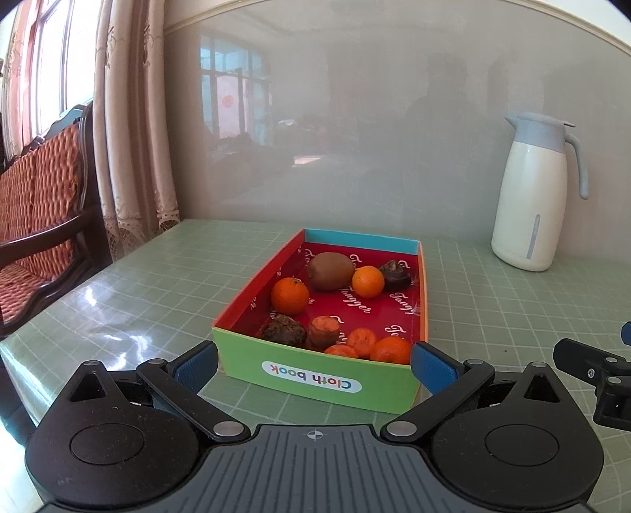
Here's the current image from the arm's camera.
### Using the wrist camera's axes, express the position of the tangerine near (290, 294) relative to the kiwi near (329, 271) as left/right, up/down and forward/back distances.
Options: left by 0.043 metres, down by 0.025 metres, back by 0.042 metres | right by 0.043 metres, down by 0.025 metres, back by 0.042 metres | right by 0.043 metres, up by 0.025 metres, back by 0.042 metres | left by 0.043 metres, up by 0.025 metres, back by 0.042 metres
left by 0.043 metres, down by 0.025 metres, back by 0.042 metres

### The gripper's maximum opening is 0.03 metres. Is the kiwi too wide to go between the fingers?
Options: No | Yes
Yes

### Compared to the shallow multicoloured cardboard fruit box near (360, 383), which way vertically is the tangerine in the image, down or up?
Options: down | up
up

